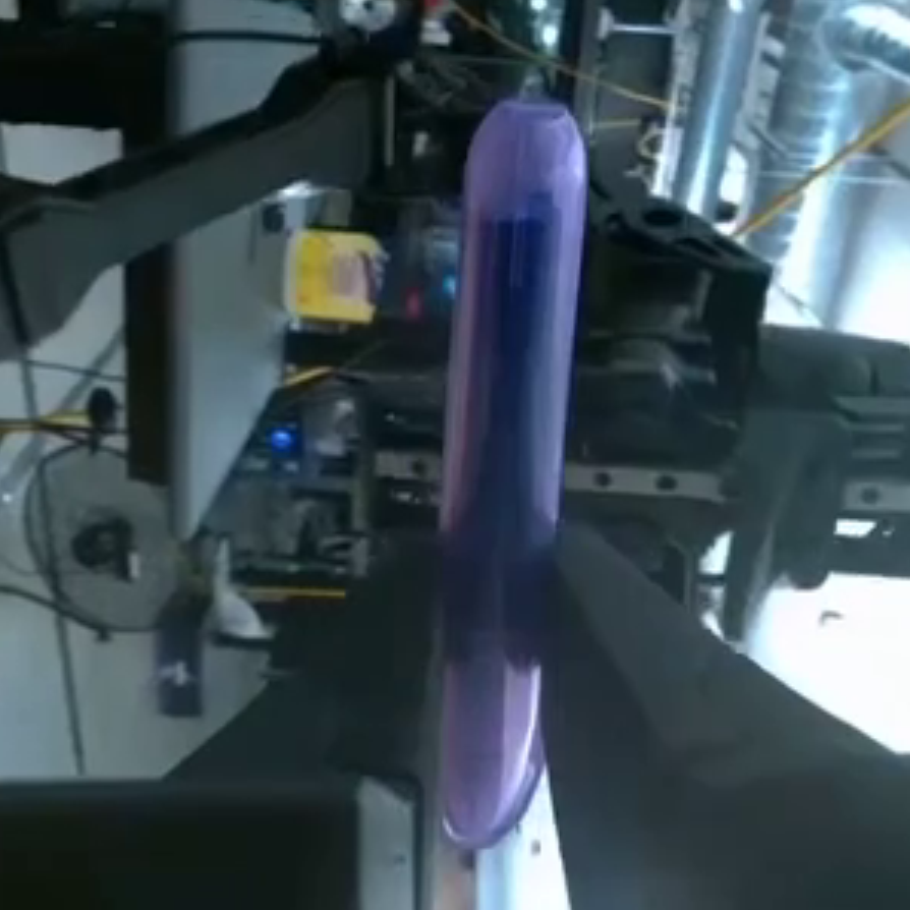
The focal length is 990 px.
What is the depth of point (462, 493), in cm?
9.4
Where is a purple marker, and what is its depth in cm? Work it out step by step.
Position in the image: (502, 462)
Endpoints: (443, 468), (559, 478)
Size in pixels = sqrt((559 - 443)**2 + (478 - 468)**2) = 116 px
True size ~ 1.1 cm
Depth = focal length * true size / size in pixels = 990 * 1.1 / 116 = 9.4 cm
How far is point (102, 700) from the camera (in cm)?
380.0
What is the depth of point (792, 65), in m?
4.330
